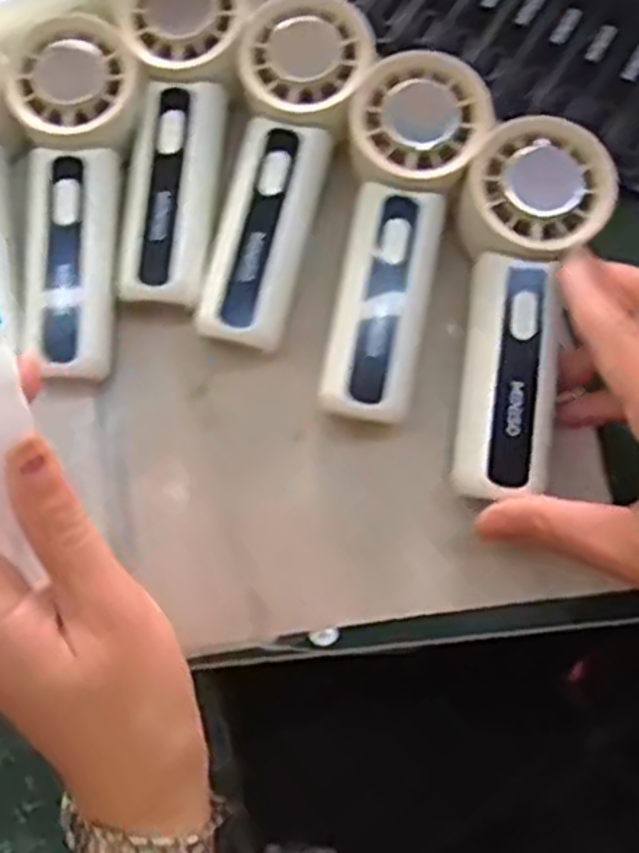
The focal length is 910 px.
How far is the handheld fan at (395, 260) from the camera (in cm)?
39.6
